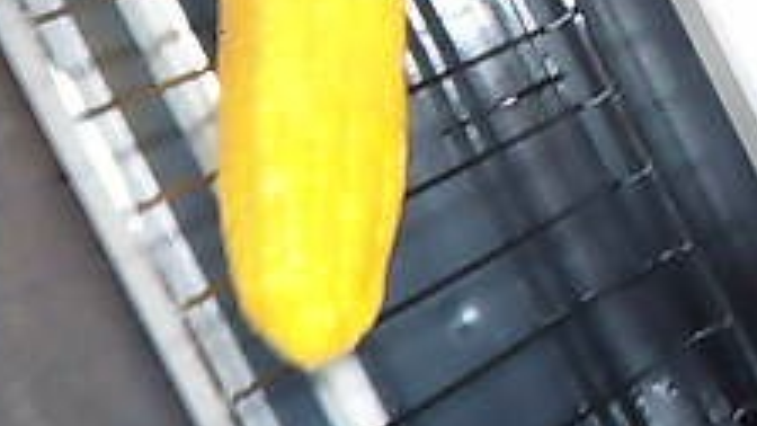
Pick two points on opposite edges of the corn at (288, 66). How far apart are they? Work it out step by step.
Physical size ≈ 3.9 cm
Edge pixels: (222, 66), (401, 68)
Size in pixels = sqrt((401 - 222)^2 + (68 - 66)^2) = 179 px
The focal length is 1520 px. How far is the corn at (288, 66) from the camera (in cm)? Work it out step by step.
Depth = focal length * physical size / size in pixels = 1520 * 3.9 / 179 = 33.1 cm
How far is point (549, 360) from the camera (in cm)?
45.4
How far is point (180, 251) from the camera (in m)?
0.386
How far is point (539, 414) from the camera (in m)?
0.450
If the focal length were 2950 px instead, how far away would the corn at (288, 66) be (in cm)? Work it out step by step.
Depth = focal length * physical size / size in pixels = 2950 * 3.9 / 179 = 64.3 cm
